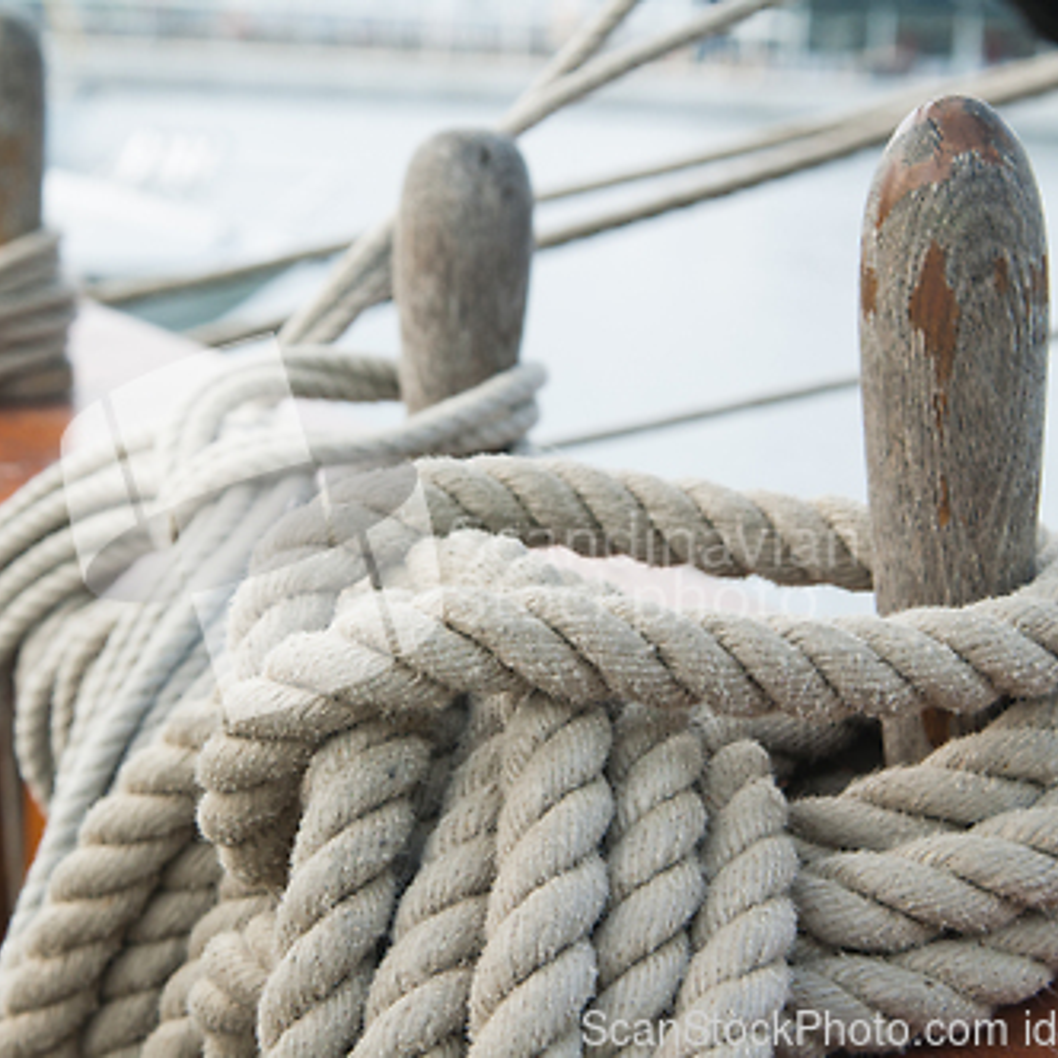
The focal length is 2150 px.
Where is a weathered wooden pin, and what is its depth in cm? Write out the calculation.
Location: (951, 371)
Edges: (944, 740), (957, 103)
Size in the image = √((957 − 944)² + (740 − 103)²) = 637 px
Physical size ≈ 15.5 cm
Distance = focal length × physical size / size in the image = 2150 × 15.5 / 637 = 52.3 cm
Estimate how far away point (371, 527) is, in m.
0.599
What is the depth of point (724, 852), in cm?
54.0
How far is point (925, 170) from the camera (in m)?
0.513
